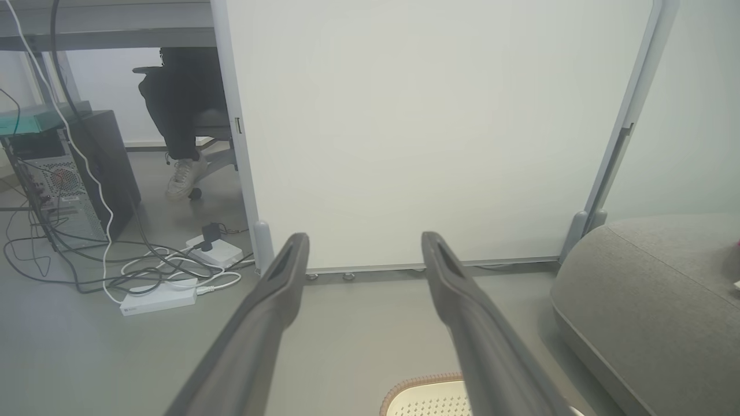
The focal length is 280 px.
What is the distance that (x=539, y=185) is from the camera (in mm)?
796

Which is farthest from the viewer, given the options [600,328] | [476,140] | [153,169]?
[153,169]

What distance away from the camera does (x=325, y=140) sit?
26.56 inches

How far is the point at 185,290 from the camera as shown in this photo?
0.823 metres

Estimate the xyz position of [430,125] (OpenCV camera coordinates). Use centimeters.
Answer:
(15.0, -18.5, 68.7)

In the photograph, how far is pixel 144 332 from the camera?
2.326ft

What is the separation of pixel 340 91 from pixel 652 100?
0.824 meters

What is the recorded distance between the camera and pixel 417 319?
0.755 meters

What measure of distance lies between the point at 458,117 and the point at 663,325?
0.535 meters

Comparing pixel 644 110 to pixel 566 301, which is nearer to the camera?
pixel 566 301

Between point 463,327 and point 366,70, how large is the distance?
2.076 feet

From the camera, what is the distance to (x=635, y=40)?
649mm

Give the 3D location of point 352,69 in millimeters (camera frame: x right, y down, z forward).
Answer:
(-33, -287, 612)

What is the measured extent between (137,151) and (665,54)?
10.096ft

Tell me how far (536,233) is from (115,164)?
1.678 metres

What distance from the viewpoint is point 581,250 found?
0.591 meters

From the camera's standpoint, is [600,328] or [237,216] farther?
[237,216]

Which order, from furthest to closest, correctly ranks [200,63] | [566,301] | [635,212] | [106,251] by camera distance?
[200,63]
[106,251]
[635,212]
[566,301]

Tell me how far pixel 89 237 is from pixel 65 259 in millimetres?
110

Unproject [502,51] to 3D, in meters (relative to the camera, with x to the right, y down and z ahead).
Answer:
(0.302, -0.340, 0.630)

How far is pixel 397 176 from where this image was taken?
0.737 meters

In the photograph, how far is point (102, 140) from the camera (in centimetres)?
111.8

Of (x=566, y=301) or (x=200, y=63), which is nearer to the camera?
(x=566, y=301)
